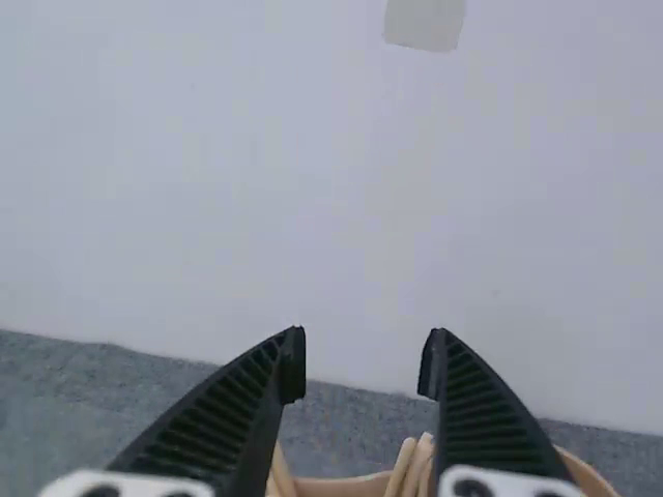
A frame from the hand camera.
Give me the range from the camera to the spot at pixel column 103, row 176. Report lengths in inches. Close to 17.5 in.
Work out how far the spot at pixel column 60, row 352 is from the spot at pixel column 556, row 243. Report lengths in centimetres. I get 50.8 cm.
